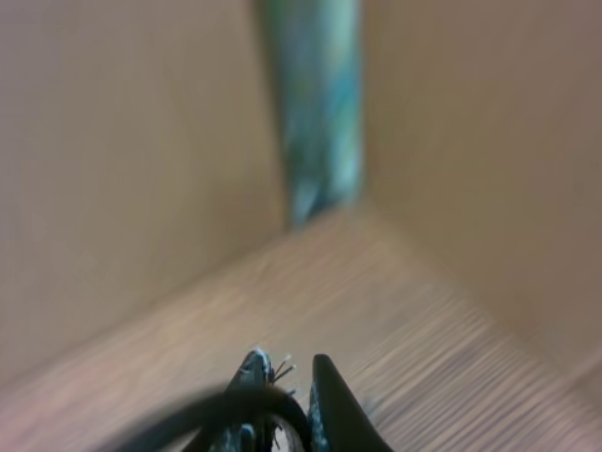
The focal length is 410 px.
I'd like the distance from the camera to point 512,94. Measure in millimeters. About 192 mm.
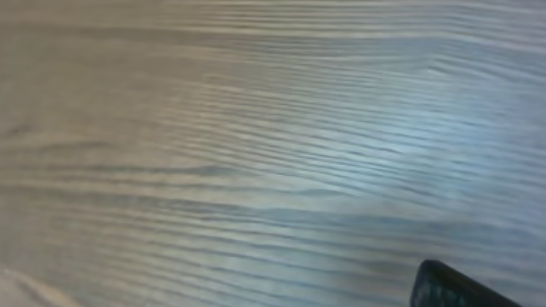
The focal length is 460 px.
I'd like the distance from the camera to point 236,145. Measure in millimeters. About 316 mm.
